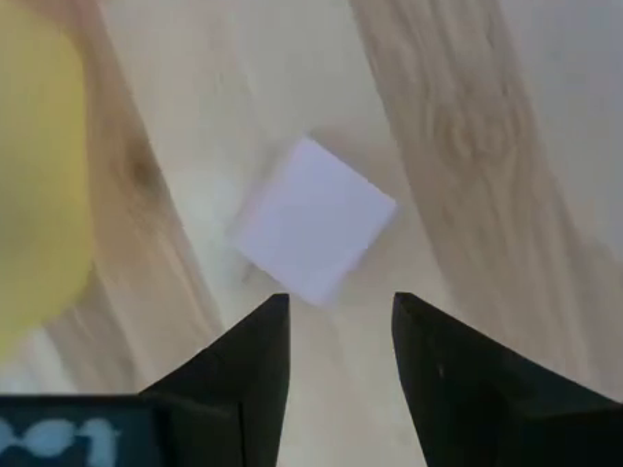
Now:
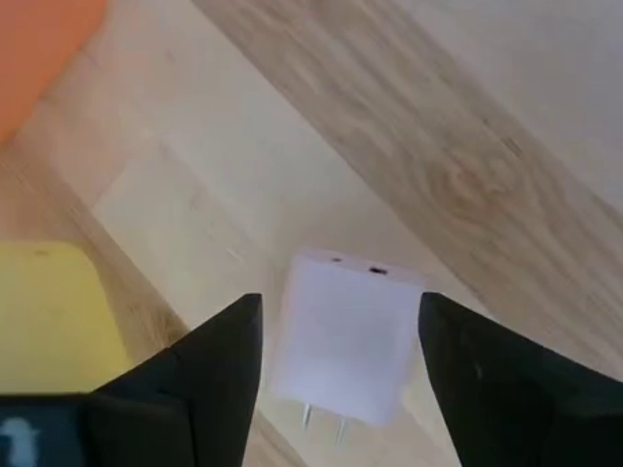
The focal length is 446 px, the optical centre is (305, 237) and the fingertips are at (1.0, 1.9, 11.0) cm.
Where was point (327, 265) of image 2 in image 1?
[321, 150]
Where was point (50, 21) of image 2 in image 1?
out of view
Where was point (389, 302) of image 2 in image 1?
[363, 211]
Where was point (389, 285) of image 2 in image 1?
[369, 191]
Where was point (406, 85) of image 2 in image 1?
[453, 23]
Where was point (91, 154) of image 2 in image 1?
out of view
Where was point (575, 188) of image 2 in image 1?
[544, 174]
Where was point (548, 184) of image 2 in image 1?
[525, 161]
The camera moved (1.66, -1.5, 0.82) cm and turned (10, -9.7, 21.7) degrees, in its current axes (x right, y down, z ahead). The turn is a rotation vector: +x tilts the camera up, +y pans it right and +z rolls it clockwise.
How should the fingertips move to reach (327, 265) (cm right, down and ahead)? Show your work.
Same point in image 1: (321, 150)
Lens distortion: small
Without the rotation = (321, 150) rotated by (-10, 9.7, -21.7) degrees = (376, 213)
Shift in y = 213 − 265 = -52 px
Pixels from centre = 213 − 237 = -24 px
Depth = (focal length × move down − pixels from centre × move ahead) / shift = (446 × (-1.5) − (-24) × 0.82) / (-52) = (-669 − (-19.68)) / (-52) = -649.32 / (-52) = 12.5 cm
Right of the camera = (x − centre x) × depth / focal length = (327 − 305) × 12.5 / 446 = 0.6 cm
Down from the camera = (y − centre y) × depth / focal length = (265 − 237) × 12.5 / 446 = 0.8 cm
Offset = (right, down, depth) − fingertips = (0.6, 0.8, 12.5) − (1.0, 1.9, 11.0) = (-0.4, -1.1, 1.5) cm
Is that point where the fingertips would close? no
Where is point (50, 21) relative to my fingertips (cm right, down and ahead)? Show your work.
Same point in image 1: out of view, so can't triangulate
Depth by eye ≈ 15.6 cm
Right of the camera ≈ -9.1 cm
Down from the camera ≈ -7.7 cm
Offset = (right, down, depth) − fingertips = (-9.1, -7.7, 15.6) − (1.0, 1.9, 11.0) = (-10.1, -9.6, 4.6) cm
Is that point where the fingertips would close? no
